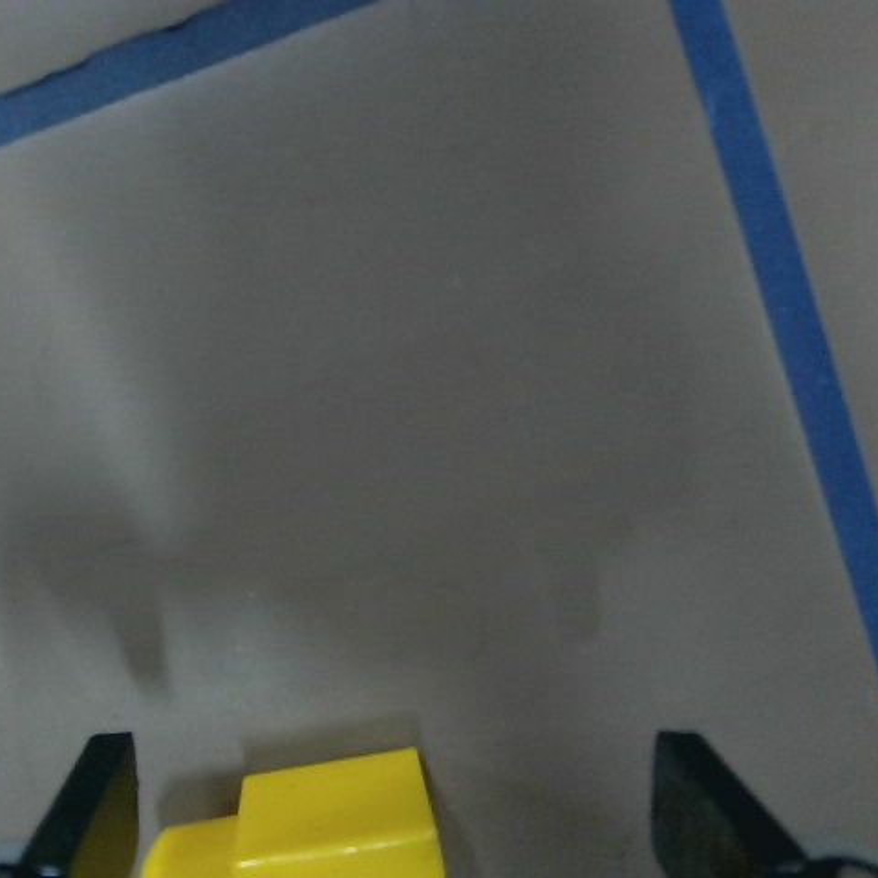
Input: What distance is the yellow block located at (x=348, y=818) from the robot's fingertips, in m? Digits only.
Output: 0.016
